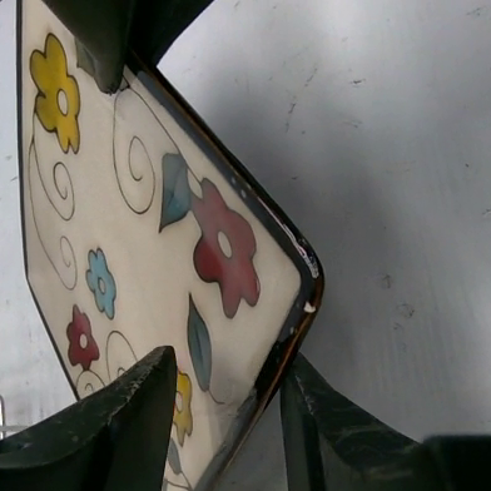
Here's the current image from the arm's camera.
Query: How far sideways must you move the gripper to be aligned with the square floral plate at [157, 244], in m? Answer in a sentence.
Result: The left/right displacement of the square floral plate at [157, 244] relative to the tool tip is 0.026 m left.
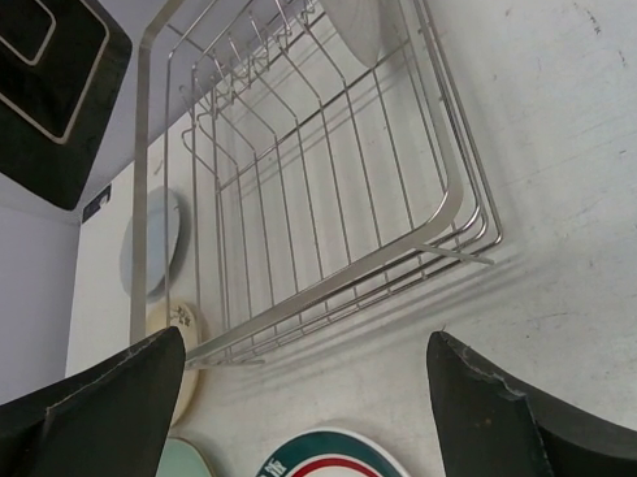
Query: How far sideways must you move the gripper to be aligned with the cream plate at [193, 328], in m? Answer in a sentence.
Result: The left/right displacement of the cream plate at [193, 328] relative to the tool tip is 0.142 m left.
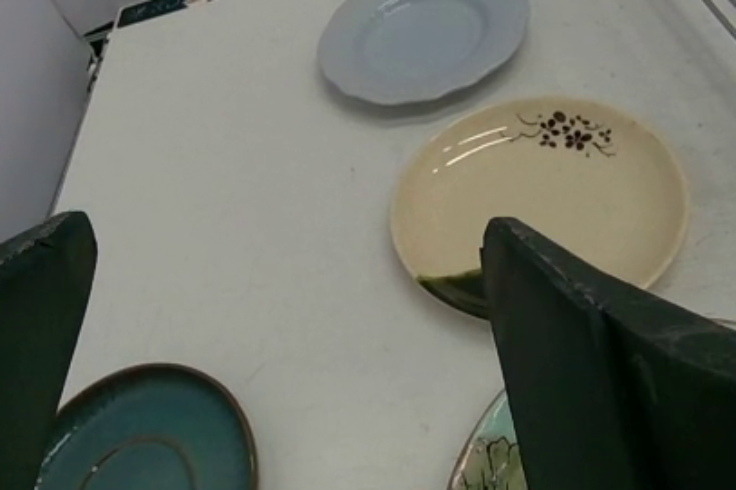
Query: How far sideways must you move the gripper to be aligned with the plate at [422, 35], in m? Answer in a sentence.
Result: The left/right displacement of the plate at [422, 35] relative to the tool tip is 0.083 m right.
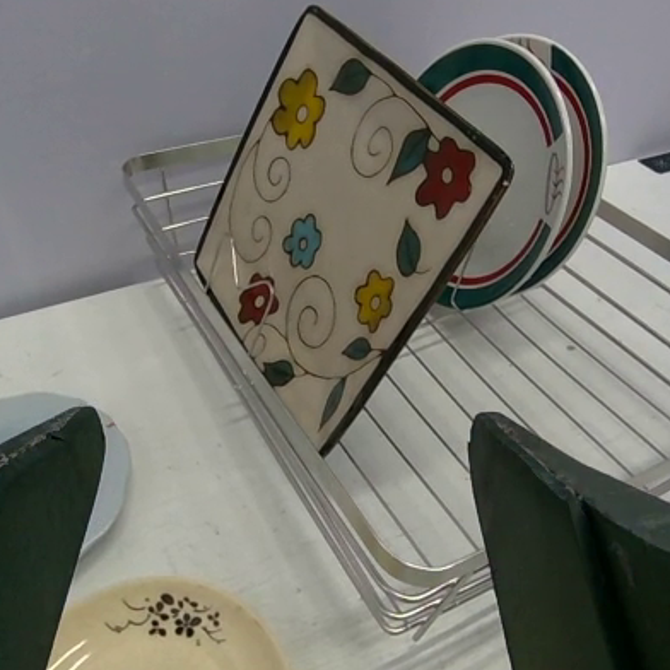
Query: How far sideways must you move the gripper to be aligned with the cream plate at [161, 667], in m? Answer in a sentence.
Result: The left/right displacement of the cream plate at [161, 667] relative to the tool tip is 0.071 m left.
